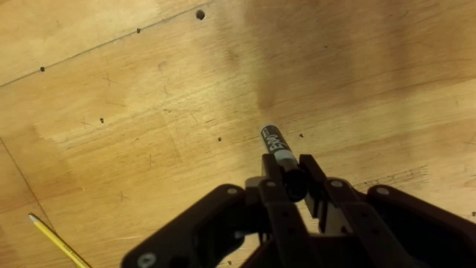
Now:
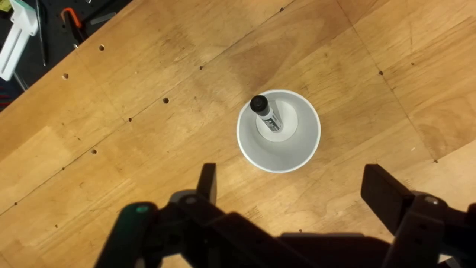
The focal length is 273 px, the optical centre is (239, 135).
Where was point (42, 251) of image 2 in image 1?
[70, 152]
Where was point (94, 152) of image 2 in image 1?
[200, 16]
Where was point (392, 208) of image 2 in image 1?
on the gripper
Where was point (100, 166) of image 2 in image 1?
[202, 44]
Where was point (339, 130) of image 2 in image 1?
out of view
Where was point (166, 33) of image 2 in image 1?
out of view
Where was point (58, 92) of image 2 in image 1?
out of view
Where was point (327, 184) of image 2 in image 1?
out of view
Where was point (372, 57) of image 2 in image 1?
out of view
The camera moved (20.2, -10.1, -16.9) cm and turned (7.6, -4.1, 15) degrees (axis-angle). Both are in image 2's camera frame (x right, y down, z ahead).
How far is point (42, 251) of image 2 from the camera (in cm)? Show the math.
In image 1: (70, 152)
Lens distortion: small
With the camera's turn undone = (70, 152) rotated by (-7.6, 4.1, -15) degrees = (106, 228)
Shift in x = 106 - 42 = 64 px
Pixels from centre = 106 - 239 = -133 px
Depth = (focal length × move right - pixels from centre × move ahead) / shift = (273 × 20.2 - (-133) × (-16.9)) / 64 = (5514.6 - 2247.7) / 64 = 3266.9 / 64 = 51.0 cm
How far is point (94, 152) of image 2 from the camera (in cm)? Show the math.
In image 1: (200, 16)
Lens distortion: small
With the camera's turn undone = (200, 16) rotated by (-7.6, 4.1, -15) degrees = (198, 68)
Shift in x = 198 - 94 = 104 px
Pixels from centre = 198 - 239 = -41 px
Depth = (focal length × move right - pixels from centre × move ahead) / shift = (273 × 20.2 - (-41) × (-16.9)) / 104 = (5514.6 - 692.9) / 104 = 4821.7 / 104 = 46.4 cm
